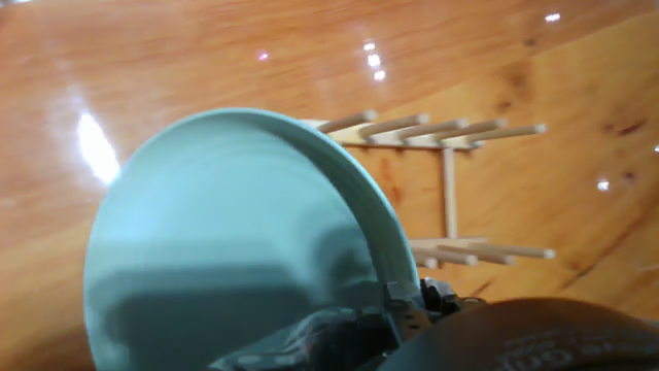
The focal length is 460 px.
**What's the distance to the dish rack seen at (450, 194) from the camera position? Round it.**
around 49 cm

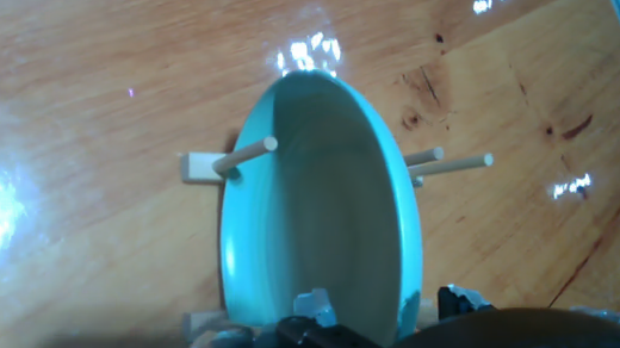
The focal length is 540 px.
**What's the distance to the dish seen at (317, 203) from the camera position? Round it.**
around 34 cm

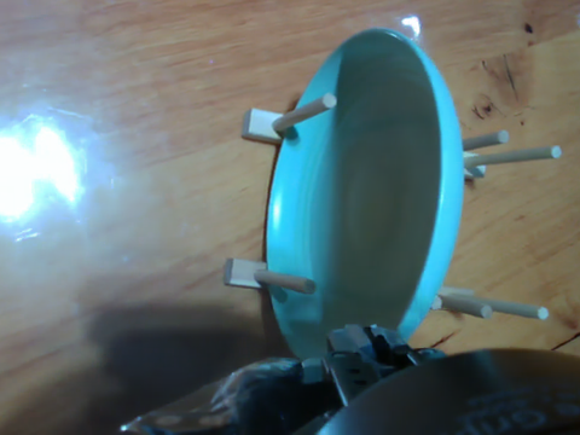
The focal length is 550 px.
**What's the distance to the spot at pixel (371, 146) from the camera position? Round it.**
around 35 cm

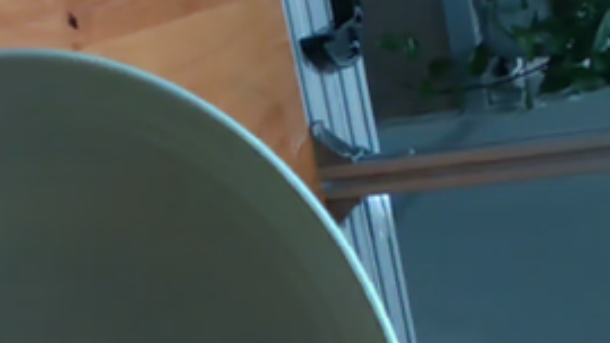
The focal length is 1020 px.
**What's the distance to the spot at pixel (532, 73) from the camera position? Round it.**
around 220 cm

